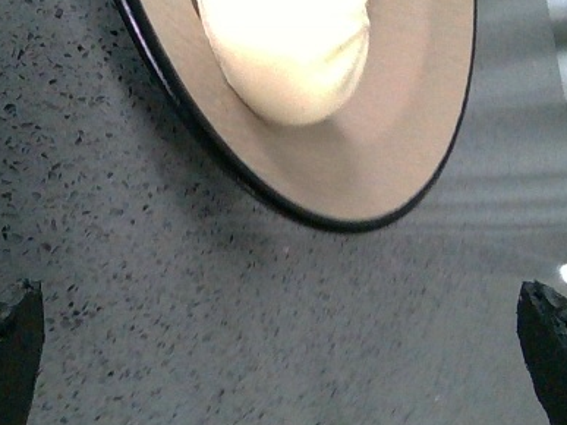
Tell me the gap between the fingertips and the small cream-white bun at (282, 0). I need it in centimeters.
approximately 8.1 cm
